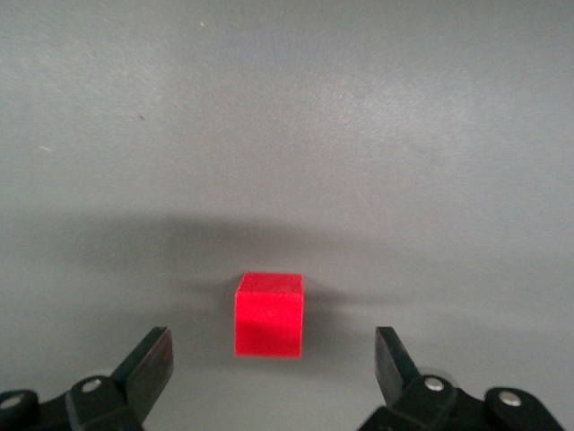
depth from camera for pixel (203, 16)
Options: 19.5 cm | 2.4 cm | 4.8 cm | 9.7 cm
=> 19.5 cm
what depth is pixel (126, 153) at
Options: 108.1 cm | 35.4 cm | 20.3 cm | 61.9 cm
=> 20.3 cm
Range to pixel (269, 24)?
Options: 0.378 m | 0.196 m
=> 0.196 m
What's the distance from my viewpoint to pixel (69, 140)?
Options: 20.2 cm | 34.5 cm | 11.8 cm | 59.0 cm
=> 20.2 cm
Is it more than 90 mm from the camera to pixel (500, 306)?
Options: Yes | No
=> Yes
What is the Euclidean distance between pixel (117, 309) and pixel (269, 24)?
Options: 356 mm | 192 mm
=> 192 mm
